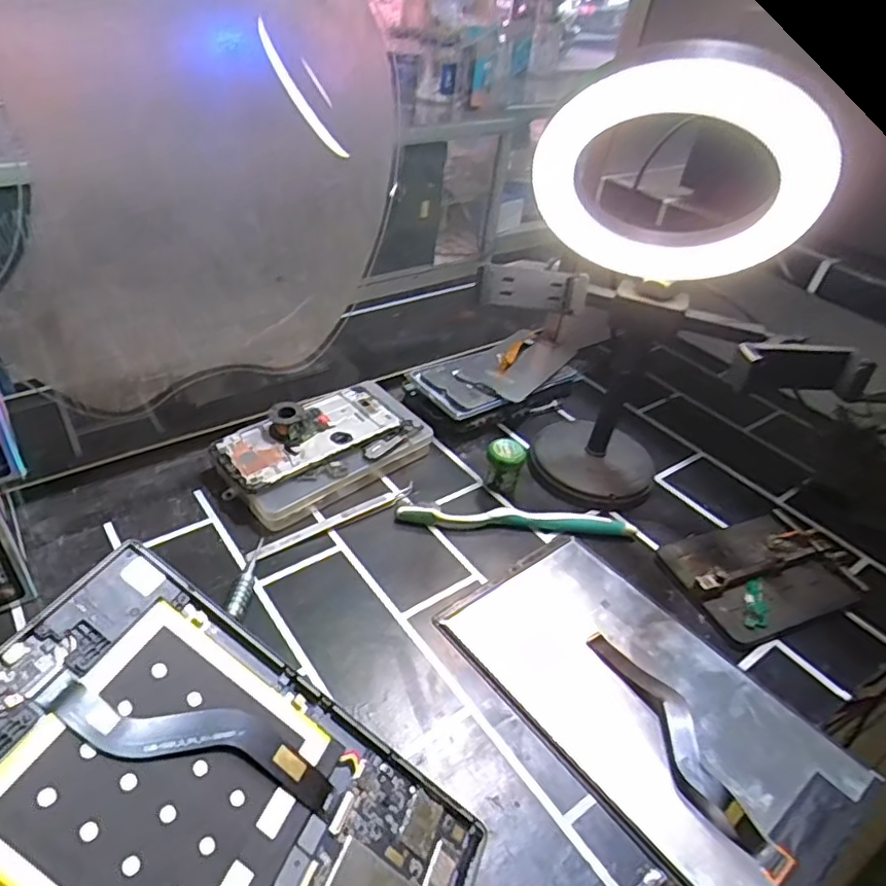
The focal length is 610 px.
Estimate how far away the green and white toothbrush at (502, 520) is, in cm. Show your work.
Edge pixels: (395, 514), (636, 527)
Actual size parallel to the image plane ≈ 19.2 cm
Apparent size = √((636 − 395)² + (527 − 514)²) = 241 px
Distance = focal length × actual size ÷ apparent size = 610 × 19.2 ÷ 241 = 48.6 cm
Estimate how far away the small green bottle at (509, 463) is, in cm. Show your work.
Edge pixels: (508, 437), (509, 497)
Actual size parallel to the image plane ≈ 5.0 cm
Apparent size = √((509 − 508)² + (497 − 437)²) = 60 px
Distance = focal length × actual size ÷ apparent size = 610 × 5.0 ÷ 60 = 50.8 cm
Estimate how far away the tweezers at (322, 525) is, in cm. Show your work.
Edge pixels: (247, 557), (411, 491)
Actual size parallel to the image plane ≈ 13.8 cm
Apparent size = √((411 − 247)² + (557 − 491)²) = 177 px
Distance = focal length × actual size ÷ apparent size = 610 × 13.8 ÷ 177 = 47.6 cm
